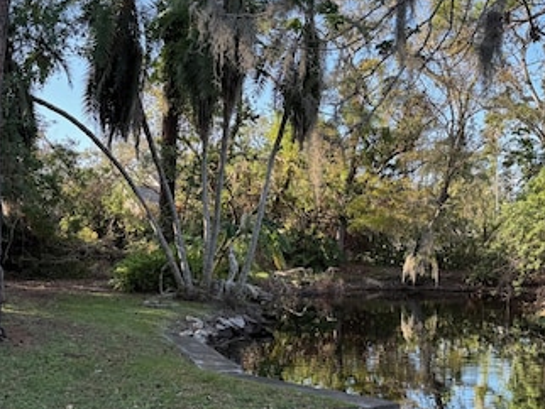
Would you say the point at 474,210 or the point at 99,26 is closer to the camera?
the point at 99,26

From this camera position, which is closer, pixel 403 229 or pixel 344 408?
pixel 344 408

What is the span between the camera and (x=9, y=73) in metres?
11.4

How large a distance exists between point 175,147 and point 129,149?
5.27 metres

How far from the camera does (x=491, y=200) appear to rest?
27.0 metres

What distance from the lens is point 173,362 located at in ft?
22.9

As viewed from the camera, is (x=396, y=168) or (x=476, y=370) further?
(x=396, y=168)

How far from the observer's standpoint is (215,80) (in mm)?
11778

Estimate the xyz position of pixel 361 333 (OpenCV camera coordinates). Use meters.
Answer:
(1.70, 2.53, 13.37)

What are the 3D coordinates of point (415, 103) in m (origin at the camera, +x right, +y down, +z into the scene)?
(4.84, -3.41, 24.92)

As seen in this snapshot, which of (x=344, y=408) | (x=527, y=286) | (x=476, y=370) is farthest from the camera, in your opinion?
(x=527, y=286)

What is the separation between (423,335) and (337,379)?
205 inches

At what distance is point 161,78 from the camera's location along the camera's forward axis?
1309 centimetres

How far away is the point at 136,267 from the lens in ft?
46.4

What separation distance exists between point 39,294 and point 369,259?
18.1 metres

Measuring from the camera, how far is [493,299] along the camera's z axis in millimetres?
22531

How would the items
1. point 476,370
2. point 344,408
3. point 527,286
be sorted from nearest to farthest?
point 344,408
point 476,370
point 527,286

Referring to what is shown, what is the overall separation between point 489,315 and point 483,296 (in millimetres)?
5804

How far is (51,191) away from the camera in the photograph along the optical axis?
14309mm

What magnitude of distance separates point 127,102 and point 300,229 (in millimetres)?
14219

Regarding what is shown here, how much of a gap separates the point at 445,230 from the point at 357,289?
408cm

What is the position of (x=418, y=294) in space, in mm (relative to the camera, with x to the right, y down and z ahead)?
(4852, 3090, 23534)

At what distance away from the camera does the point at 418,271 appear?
942 inches
